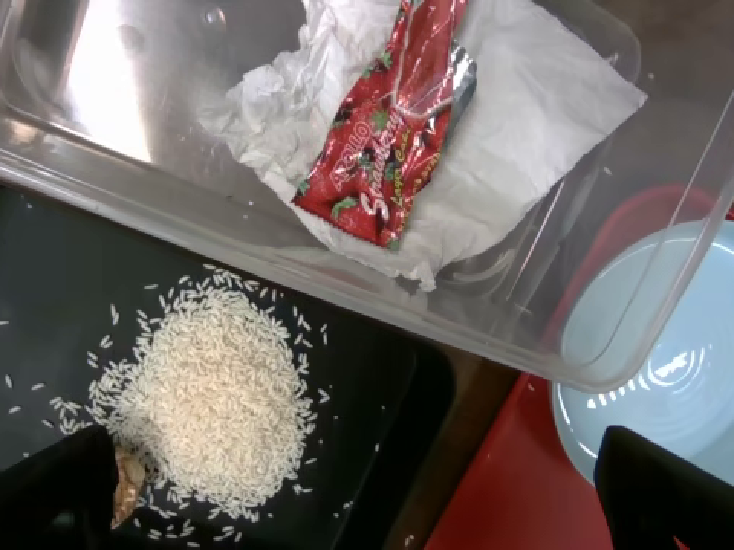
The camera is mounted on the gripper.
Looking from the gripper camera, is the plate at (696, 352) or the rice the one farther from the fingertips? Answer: the plate
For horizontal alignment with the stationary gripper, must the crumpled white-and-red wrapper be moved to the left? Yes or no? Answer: yes
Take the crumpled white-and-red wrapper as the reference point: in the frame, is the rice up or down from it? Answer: down
